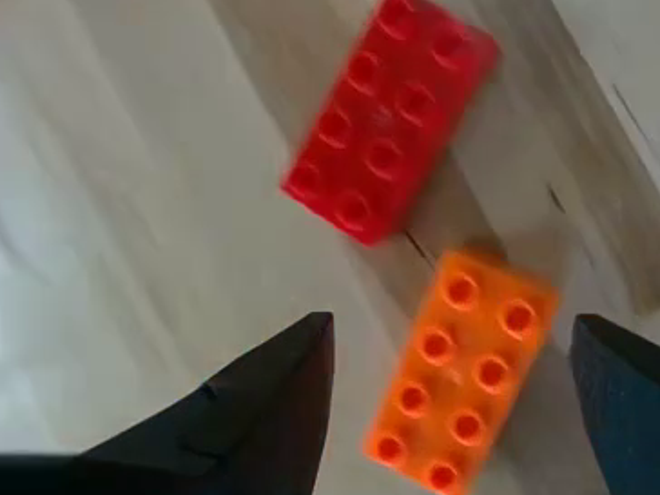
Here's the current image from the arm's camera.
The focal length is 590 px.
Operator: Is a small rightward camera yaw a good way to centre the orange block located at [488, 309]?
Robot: Yes.
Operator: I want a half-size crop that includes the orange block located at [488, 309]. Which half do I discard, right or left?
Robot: Left.
